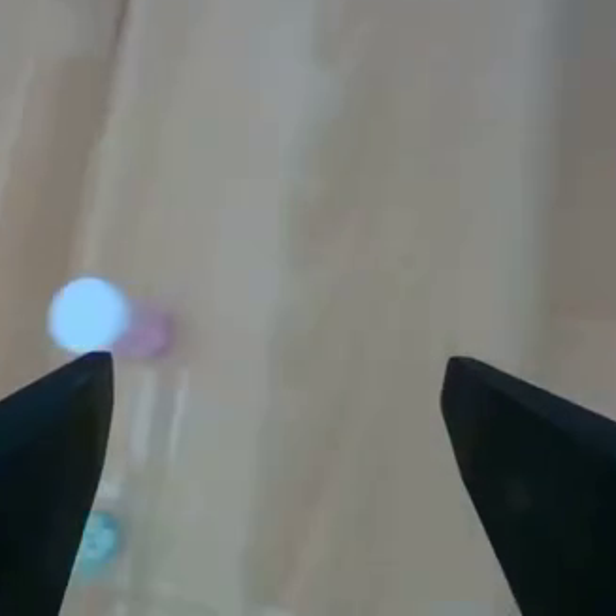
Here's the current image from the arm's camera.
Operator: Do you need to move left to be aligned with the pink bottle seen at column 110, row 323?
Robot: Yes.
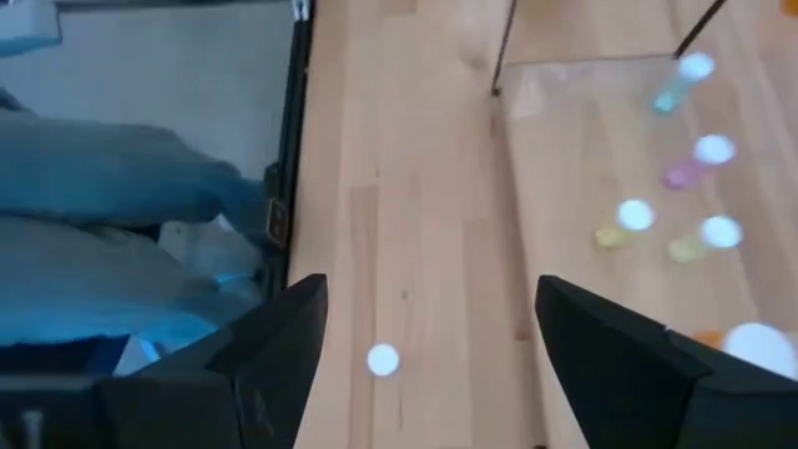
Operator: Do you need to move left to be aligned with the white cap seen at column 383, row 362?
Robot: Yes.
